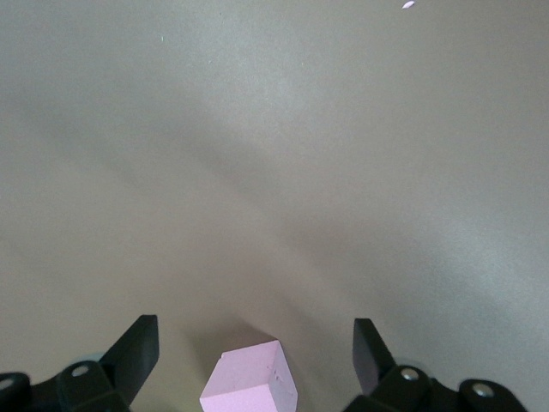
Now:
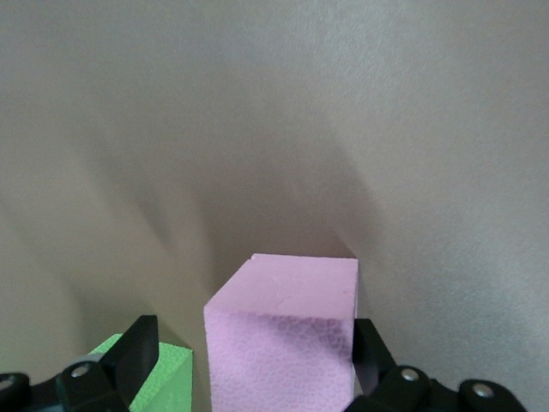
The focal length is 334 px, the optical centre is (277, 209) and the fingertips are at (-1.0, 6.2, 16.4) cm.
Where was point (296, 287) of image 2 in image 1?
[244, 370]
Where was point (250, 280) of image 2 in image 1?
[221, 372]
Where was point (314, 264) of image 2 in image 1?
[254, 351]
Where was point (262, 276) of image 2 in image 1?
[227, 368]
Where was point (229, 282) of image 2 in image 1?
[211, 378]
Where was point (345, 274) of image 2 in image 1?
[269, 353]
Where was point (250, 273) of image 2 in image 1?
[221, 368]
